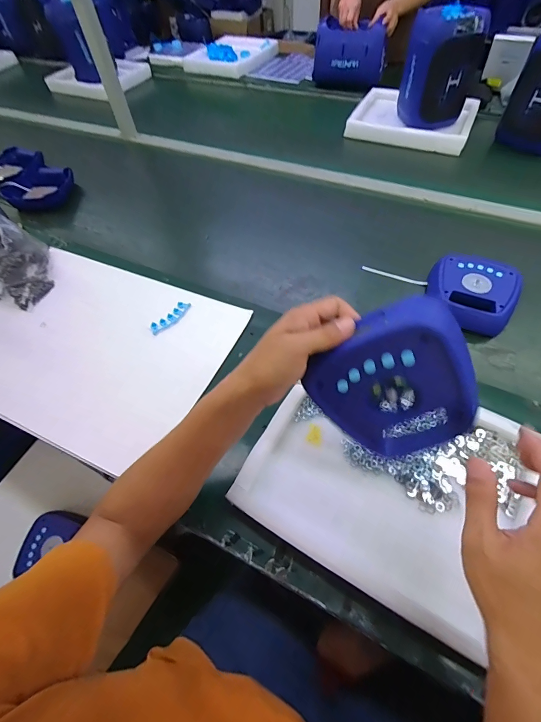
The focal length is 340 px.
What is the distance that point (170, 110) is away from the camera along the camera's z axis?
1.65 meters

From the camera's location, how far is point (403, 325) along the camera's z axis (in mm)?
312

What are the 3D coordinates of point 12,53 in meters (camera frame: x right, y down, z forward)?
(-1.363, -1.624, 1.788)

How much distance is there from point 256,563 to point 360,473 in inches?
7.25

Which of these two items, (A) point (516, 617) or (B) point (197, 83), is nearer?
(A) point (516, 617)

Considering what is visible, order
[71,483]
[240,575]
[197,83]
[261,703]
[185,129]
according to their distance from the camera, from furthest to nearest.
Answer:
[185,129] > [197,83] > [71,483] > [240,575] > [261,703]

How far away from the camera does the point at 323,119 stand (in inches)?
53.28

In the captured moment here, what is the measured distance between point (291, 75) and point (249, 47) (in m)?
0.25

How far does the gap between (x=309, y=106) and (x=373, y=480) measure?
1.45 meters

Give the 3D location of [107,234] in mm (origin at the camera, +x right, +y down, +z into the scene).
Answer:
(-448, -347, 933)

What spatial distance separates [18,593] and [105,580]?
0.07 m

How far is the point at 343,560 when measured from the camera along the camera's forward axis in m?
0.44

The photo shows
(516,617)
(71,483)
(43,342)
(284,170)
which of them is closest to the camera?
(516,617)

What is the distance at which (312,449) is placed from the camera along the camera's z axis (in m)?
0.49

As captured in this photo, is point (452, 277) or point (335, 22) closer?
point (452, 277)

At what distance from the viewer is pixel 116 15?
160.9 cm

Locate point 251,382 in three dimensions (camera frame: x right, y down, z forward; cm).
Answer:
(-1.9, 2.1, 33.9)

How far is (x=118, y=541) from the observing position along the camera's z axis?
0.37 m

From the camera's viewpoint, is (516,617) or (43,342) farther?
(43,342)

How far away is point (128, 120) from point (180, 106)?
0.73 m

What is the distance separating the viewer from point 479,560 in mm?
279

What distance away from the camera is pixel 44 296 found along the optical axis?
732mm

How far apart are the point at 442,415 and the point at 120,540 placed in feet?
1.23
